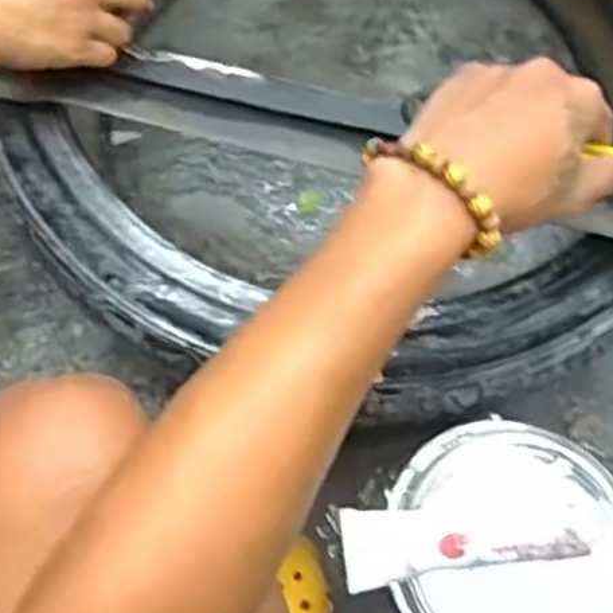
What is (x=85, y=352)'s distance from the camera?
2.608ft

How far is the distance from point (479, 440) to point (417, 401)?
0.062 meters

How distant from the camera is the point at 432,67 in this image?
853mm

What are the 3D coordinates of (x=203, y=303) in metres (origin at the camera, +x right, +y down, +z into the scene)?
(-0.069, -0.003, 0.538)

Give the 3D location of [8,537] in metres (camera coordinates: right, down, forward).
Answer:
(-0.128, 0.098, 0.356)

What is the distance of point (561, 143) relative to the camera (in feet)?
1.183

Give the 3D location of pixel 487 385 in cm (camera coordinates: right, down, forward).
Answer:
(12.1, 5.2, 54.2)

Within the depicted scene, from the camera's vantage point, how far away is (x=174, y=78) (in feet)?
1.827

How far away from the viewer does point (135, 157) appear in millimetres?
835

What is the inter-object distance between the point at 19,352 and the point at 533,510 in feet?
1.643

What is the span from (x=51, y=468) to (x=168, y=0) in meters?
0.679

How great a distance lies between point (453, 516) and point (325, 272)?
10.65 inches

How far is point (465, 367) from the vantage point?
53.3cm

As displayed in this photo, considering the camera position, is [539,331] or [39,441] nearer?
[39,441]

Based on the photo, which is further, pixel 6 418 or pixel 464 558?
pixel 464 558

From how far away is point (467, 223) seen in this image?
343 millimetres

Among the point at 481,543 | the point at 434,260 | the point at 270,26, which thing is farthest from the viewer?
the point at 270,26

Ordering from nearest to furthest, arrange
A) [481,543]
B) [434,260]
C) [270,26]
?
[434,260] < [481,543] < [270,26]

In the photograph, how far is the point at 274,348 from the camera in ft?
1.084

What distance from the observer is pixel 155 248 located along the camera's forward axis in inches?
21.95

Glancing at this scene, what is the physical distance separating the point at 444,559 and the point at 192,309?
0.749 ft

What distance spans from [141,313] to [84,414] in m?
0.185

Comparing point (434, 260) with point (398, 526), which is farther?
point (398, 526)
